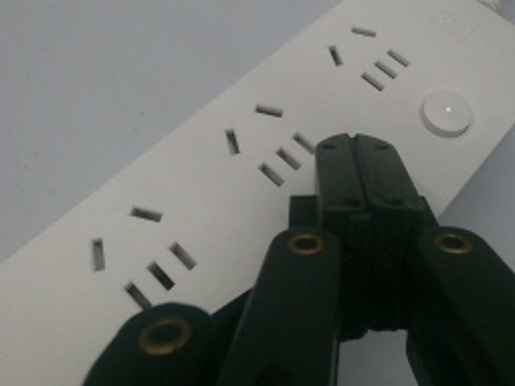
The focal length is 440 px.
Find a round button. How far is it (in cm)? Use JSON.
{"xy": [447, 114], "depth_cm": 12.4}
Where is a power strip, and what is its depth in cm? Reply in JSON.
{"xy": [279, 176], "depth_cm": 11.3}
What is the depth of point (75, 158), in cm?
14.6
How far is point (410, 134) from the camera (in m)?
0.12
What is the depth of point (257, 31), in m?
0.18
